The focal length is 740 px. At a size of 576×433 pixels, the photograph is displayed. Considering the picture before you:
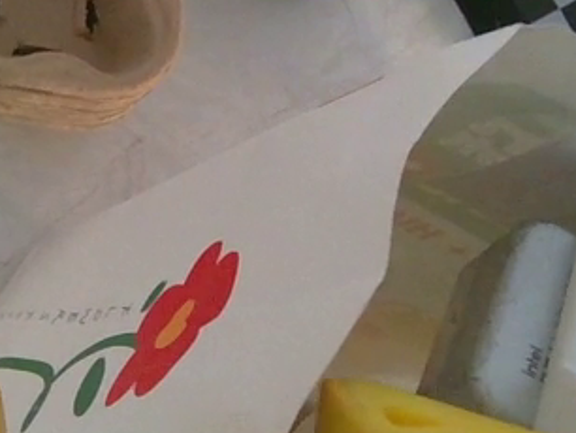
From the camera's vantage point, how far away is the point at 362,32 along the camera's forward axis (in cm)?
49.0

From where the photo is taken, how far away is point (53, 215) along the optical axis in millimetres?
347

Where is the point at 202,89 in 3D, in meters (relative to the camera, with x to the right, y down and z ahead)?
(-0.048, -0.071, 0.410)

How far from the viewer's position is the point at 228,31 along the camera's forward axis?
429mm

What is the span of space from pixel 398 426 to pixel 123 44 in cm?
26.7

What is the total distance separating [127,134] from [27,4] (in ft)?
0.294

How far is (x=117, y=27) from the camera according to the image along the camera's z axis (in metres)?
0.320

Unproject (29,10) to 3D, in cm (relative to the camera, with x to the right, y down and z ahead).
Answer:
(-11.6, -9.3, 31.4)

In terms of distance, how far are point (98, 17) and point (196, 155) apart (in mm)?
100

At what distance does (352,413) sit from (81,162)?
0.301m

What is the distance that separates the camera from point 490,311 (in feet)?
0.445

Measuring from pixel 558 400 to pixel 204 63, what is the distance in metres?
0.322

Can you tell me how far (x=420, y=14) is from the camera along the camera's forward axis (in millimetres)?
526

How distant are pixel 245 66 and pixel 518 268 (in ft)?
1.026

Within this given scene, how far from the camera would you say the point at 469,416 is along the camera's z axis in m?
0.084

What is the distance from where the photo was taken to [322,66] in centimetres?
46.5

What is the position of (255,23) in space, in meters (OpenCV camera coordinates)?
(-0.019, -0.116, 0.441)

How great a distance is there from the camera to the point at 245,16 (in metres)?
0.438
